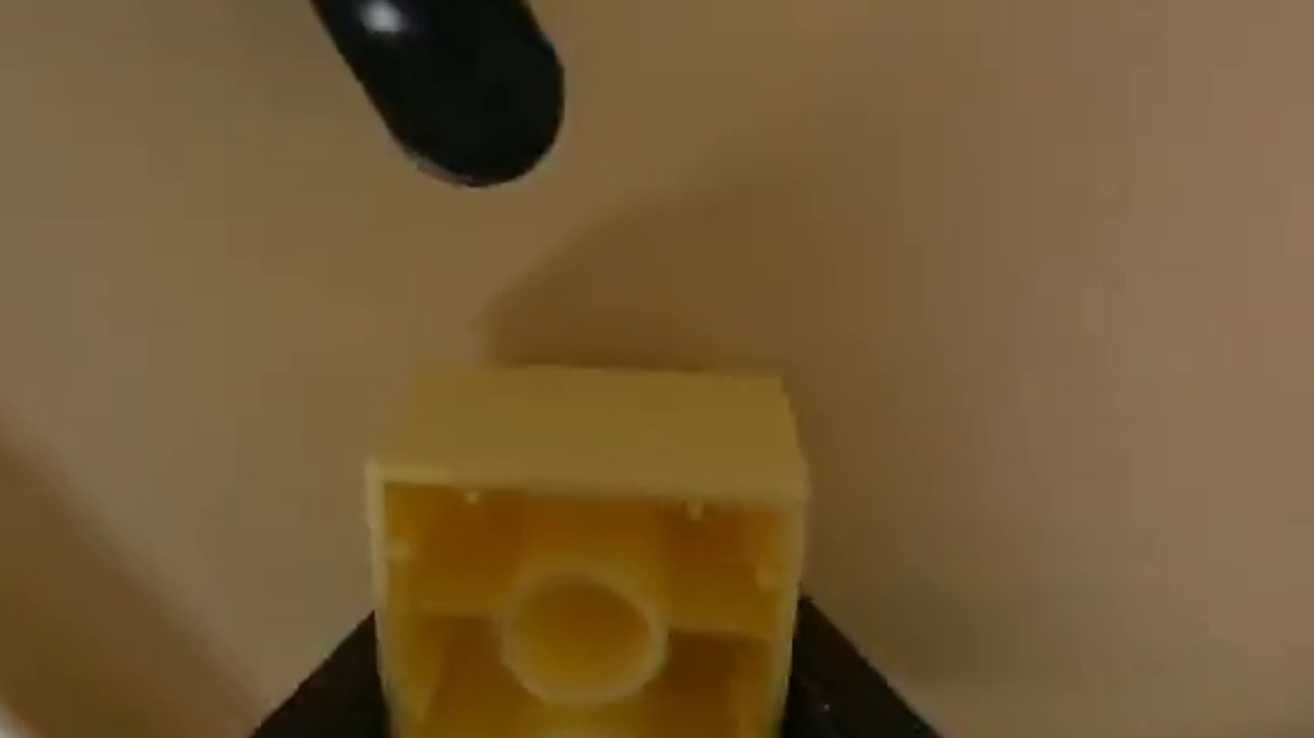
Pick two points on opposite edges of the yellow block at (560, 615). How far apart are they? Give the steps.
Actual span: about 3.3 cm
Endpoints: (373, 615), (795, 615)
Span in pixels = 795 - 373 = 422 px
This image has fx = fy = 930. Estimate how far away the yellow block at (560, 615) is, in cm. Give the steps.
Depth = focal length * actual span / span in pixels = 930 * 3.3 / 422 = 7.3 cm
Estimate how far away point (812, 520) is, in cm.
9.5
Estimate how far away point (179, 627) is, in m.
0.11
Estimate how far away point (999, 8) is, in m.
0.08
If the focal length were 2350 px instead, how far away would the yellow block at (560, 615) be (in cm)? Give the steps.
Depth = focal length * actual span / span in pixels = 2350 * 3.3 / 422 = 18.4 cm
